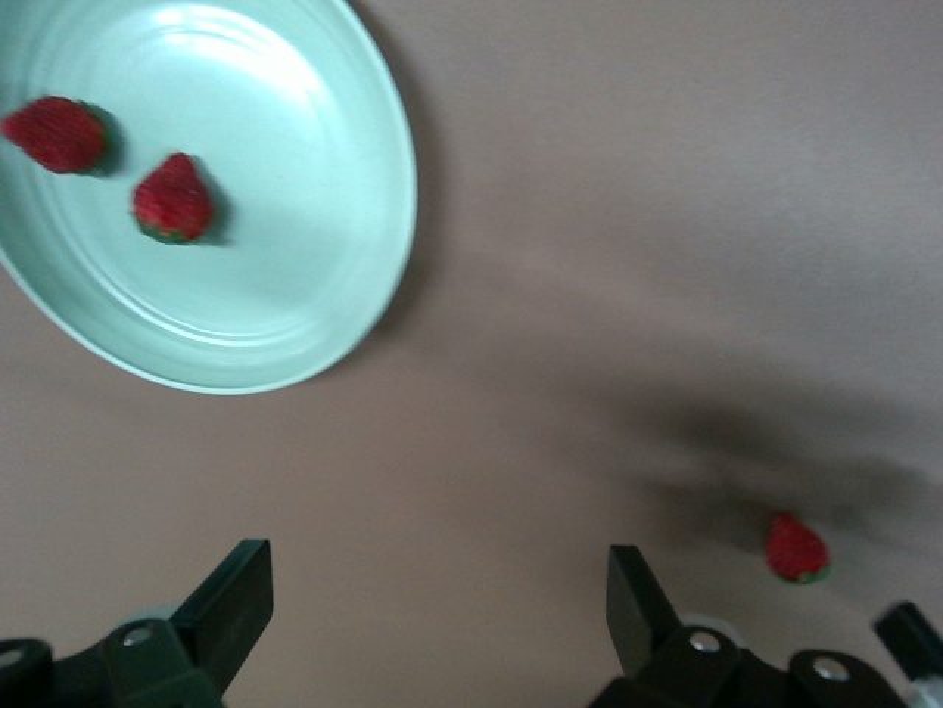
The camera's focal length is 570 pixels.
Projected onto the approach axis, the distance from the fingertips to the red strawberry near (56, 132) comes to 8 cm.
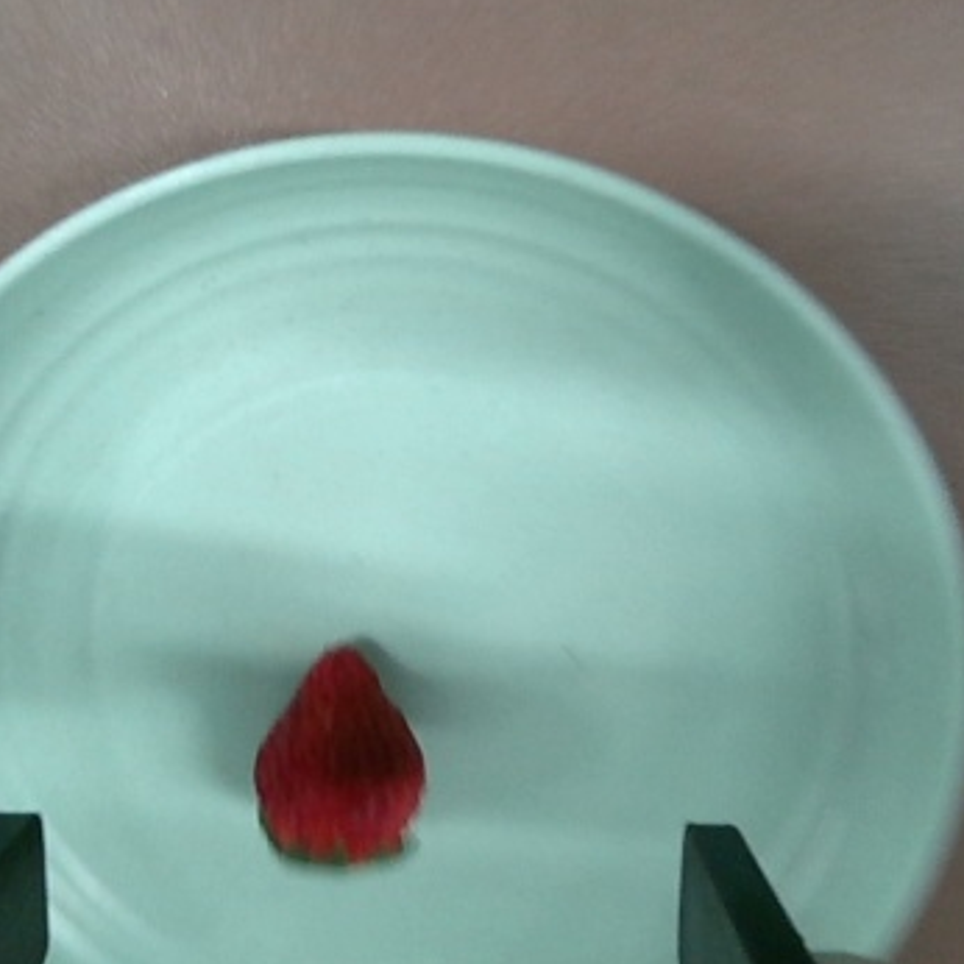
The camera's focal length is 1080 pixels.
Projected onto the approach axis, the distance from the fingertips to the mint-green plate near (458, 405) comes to 3 cm.
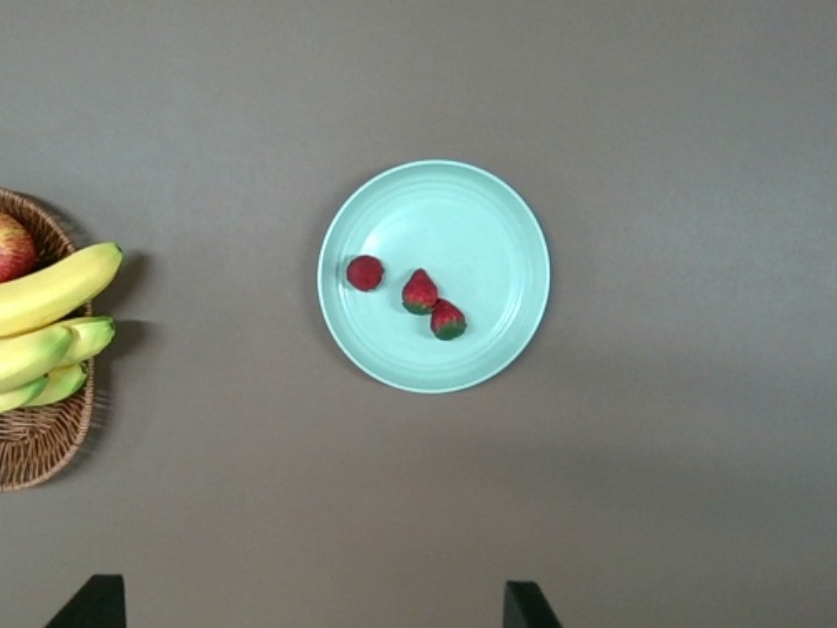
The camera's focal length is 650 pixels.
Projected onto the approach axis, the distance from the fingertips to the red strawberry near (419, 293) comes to 40 cm.
